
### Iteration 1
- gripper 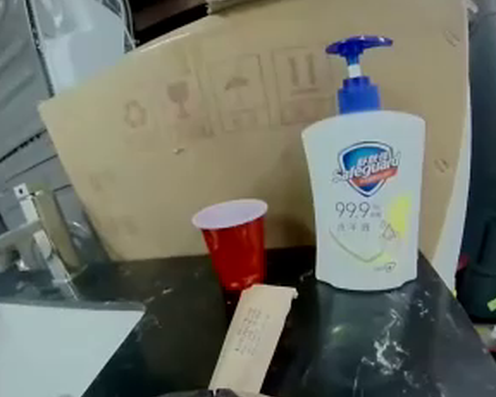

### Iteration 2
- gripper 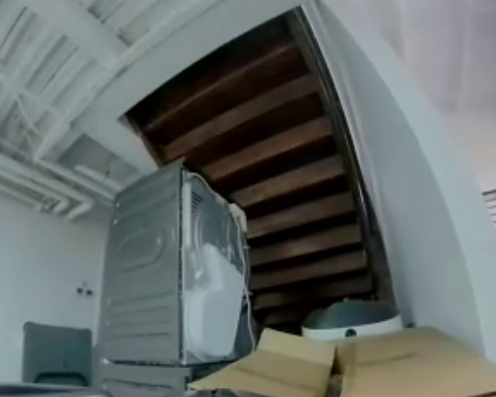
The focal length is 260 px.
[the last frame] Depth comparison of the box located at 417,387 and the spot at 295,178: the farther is the spot at 295,178.
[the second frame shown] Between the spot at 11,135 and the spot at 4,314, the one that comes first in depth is the spot at 4,314.
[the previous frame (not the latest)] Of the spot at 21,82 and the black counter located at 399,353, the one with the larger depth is the spot at 21,82.
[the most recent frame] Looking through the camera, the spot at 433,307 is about 76 centimetres away.
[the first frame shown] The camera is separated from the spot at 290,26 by 22 centimetres.
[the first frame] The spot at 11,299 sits 33 centimetres from the camera.
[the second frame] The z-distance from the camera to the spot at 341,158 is 167 centimetres.
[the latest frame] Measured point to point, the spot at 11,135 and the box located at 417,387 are 275 centimetres apart.
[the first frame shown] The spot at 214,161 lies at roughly 28 centimetres from the camera.
